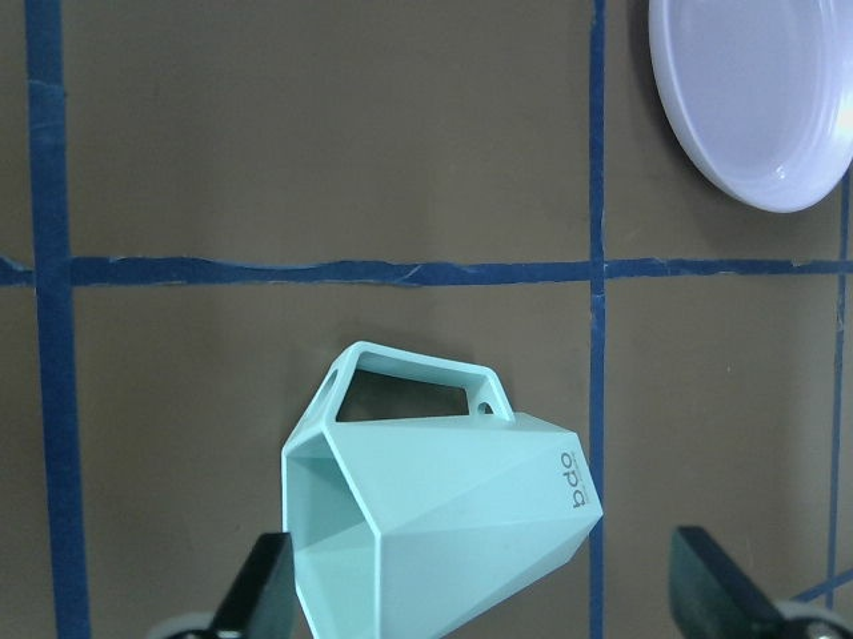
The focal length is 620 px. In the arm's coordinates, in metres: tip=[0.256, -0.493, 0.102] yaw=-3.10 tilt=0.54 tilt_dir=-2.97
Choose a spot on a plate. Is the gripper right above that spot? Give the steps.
Plate: at (753, 73)
Spot straight below the gripper: (415, 506)
Error right in the image ≈ 0.269 m
Error up in the image ≈ 0.193 m
Image right, in the arm's axes = (cos(yaw), sin(yaw)) = (cos(-3.10), sin(-3.10)) = (-0.999, -0.042)
Image up, in the arm's axes = (-sin(yaw), cos(yaw)) = (0.042, -0.999)
Move = error right · image right + error up · image up = 0.269 · (-0.999, -0.042) + 0.193 · (0.042, -0.999) = (-0.261, -0.204) m
Target = tip + move = (0.256, -0.493) + (-0.261, -0.204) = (-0.005, -0.697) m
Distance to move = √((-0.261)² + (-0.204)²) = 0.331 m
Lined up (within 0.02 m)? 0.331 ≥ 0.02, so no
